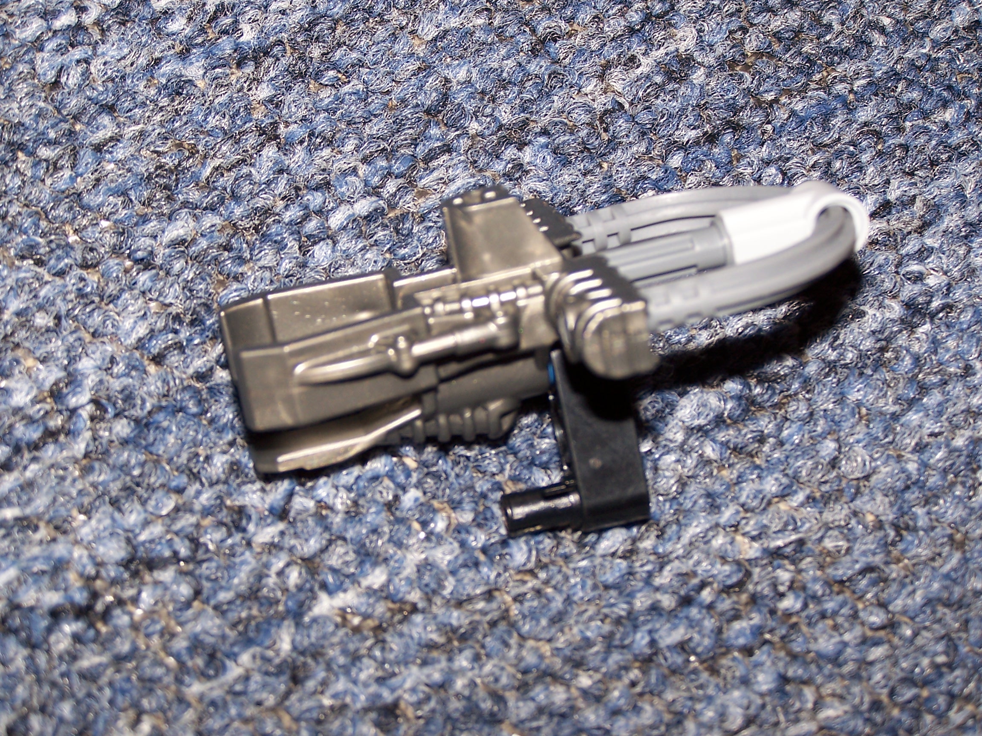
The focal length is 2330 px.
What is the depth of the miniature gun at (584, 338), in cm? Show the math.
Edge pixels: (221, 311), (791, 295)
Actual size ~ 6.4 cm
Size in pixels = sqrt((791 - 221)**2 + (311 - 295)**2) = 570 px
Distance = focal length * actual size / size in pixels = 2330 * 6.4 / 570 = 26.2 cm
